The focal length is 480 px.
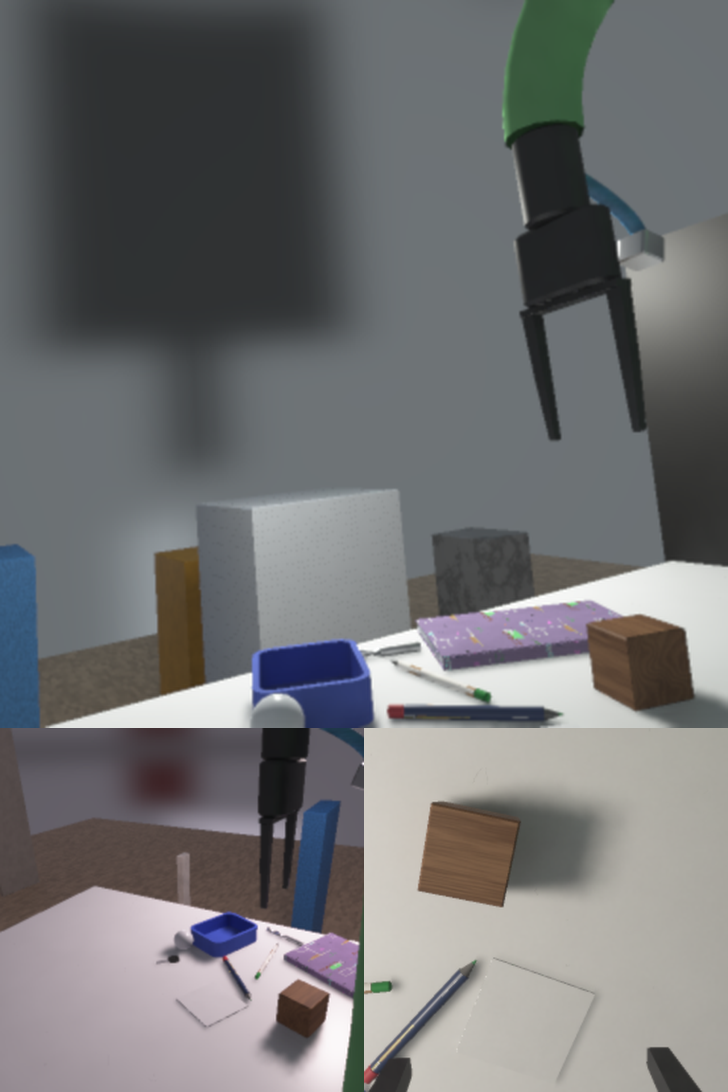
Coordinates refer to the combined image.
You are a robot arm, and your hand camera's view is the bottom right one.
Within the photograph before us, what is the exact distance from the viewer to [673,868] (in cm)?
35.8

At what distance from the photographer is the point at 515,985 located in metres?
0.37

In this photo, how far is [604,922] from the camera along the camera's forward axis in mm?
364

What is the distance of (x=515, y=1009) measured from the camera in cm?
37.1

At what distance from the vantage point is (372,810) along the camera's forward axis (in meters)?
0.33

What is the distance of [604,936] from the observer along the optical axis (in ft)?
1.20

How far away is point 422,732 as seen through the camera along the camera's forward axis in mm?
322

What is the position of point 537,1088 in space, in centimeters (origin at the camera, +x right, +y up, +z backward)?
(-0.7, -14.7, -39.2)

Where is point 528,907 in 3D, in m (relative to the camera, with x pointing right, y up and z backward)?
(-0.013, 0.001, -0.356)

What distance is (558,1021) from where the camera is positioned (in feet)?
1.23
